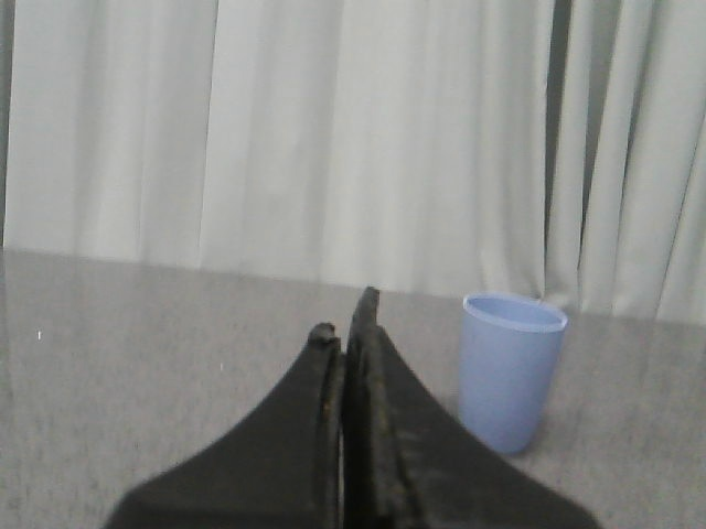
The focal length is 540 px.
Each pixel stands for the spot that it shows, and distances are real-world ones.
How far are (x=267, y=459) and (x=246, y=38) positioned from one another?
2.518ft

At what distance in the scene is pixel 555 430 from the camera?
0.460m

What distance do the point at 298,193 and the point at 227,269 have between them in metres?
0.160

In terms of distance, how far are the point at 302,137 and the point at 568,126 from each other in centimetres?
37.7

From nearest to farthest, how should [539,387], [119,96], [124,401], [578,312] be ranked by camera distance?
1. [539,387]
2. [124,401]
3. [119,96]
4. [578,312]

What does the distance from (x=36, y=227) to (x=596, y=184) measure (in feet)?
2.713

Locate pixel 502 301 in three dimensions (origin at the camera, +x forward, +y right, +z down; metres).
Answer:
(0.456, 0.125, 0.052)

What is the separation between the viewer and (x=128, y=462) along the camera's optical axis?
13.99 inches

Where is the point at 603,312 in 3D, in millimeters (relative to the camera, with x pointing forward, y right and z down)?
(831, 381, 111)

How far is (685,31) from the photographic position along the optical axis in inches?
29.54

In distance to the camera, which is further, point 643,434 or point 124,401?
point 643,434

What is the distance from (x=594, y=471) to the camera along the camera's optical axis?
40.6 centimetres

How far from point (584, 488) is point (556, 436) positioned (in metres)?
0.068

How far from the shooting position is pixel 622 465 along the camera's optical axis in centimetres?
41.8

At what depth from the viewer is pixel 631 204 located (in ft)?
2.644

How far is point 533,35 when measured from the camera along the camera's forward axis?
743mm

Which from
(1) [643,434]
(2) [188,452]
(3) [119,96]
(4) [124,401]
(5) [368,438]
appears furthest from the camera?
(3) [119,96]

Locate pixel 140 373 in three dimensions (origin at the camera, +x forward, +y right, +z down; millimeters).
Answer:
(479, -188, 117)

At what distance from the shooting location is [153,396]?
441 millimetres

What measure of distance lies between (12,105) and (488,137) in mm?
674

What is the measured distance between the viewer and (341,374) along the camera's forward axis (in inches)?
4.36

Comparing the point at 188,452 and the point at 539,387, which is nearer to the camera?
the point at 188,452
